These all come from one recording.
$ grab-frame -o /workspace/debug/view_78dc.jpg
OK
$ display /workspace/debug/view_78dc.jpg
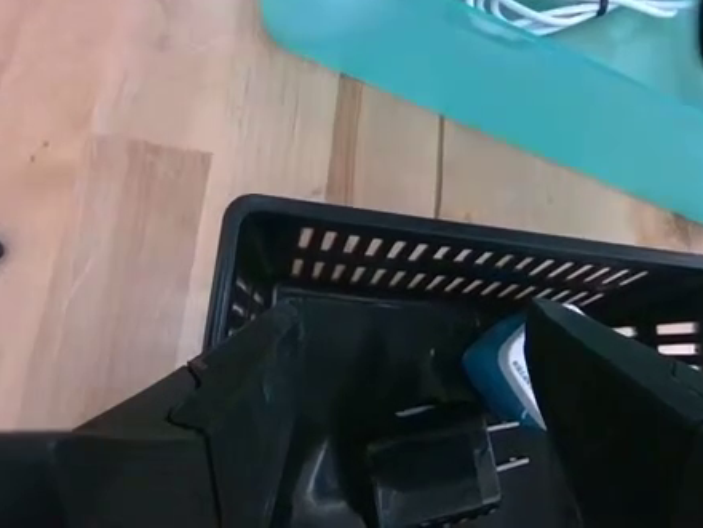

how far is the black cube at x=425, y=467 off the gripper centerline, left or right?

right: 0.4 centimeters

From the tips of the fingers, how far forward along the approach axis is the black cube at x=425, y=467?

2.1 centimeters

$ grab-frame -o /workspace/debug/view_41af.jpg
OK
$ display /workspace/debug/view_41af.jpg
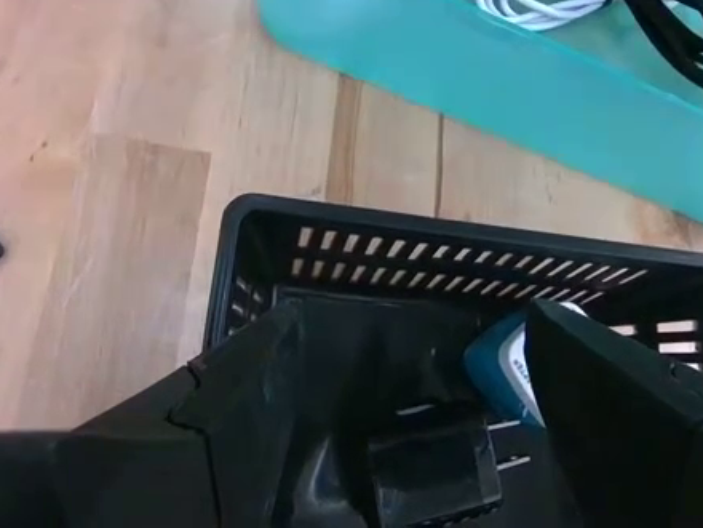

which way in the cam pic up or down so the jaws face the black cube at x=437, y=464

down

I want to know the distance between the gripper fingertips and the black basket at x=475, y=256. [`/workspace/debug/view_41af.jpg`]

5.4 centimeters

